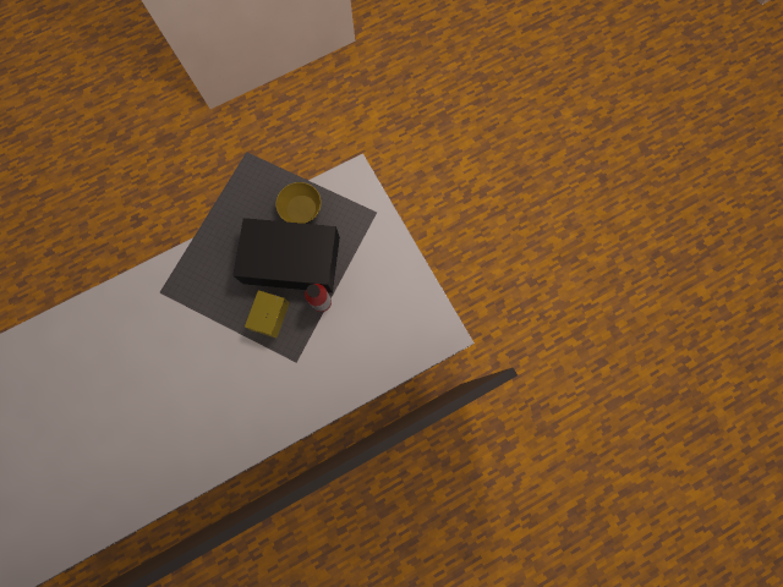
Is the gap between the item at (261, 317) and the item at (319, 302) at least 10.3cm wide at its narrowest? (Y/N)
N

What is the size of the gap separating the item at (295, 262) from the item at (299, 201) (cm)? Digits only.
1.1

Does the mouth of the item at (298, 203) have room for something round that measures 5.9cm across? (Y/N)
Y

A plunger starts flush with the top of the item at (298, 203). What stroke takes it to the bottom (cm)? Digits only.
3.8

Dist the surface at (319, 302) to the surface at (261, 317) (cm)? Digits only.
15.6

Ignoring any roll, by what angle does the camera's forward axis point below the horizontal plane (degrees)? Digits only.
77

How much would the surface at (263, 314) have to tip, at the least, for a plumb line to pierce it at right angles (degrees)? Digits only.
0

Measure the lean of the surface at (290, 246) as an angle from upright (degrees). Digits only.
90

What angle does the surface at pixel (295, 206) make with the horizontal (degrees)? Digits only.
2

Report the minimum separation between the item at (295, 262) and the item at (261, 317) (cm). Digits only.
2.4

